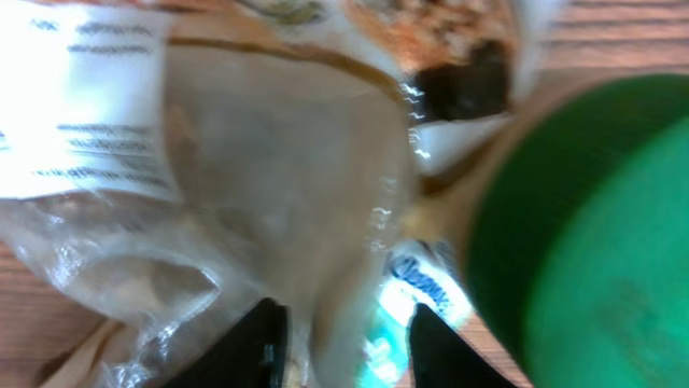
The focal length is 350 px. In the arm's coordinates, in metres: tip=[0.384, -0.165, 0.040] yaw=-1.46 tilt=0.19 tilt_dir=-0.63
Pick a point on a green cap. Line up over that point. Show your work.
Green cap: at (616, 237)
Spot straight below the gripper: (338, 299)
Gap right in the image ≈ 0.036 m
Gap up in the image ≈ 0.040 m
Image right, in the arm's axes = (cos(yaw), sin(yaw)) = (cos(-1.46), sin(-1.46)) = (0.111, -0.994)
Image up, in the arm's axes = (-sin(yaw), cos(yaw)) = (0.994, 0.111)
Move = gap right × image right + gap up × image up = 0.036 × (0.111, -0.994) + 0.040 × (0.994, 0.111) = (0.044, -0.031) m
Goal = tip + move = (0.384, -0.165) + (0.044, -0.031) = (0.428, -0.196) m
Length of the move = √(0.044² + (-0.031)²) = 0.054 m
Lined up before moving (within 0.02 m)? 0.054 ≥ 0.02, so no
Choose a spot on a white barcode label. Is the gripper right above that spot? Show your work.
White barcode label: at (82, 68)
Spot straight below the gripper: (338, 299)
Gap right in the image ≈ -0.067 m
Gap up in the image ≈ 0.064 m
Image right, in the arm's axes = (cos(yaw), sin(yaw)) = (cos(-1.46), sin(-1.46)) = (0.111, -0.994)
Image up, in the arm's axes = (-sin(yaw), cos(yaw)) = (0.994, 0.111)
Move = gap right × image right + gap up × image up = -0.067 × (0.111, -0.994) + 0.064 × (0.994, 0.111) = (0.056, 0.074) m
Goal = tip + move = (0.384, -0.165) + (0.056, 0.074) = (0.440, -0.091) m
Length of the move = √(0.056² + 0.074²) = 0.093 m
Lined up (within 0.02 m)? 0.093 ≥ 0.02, so no
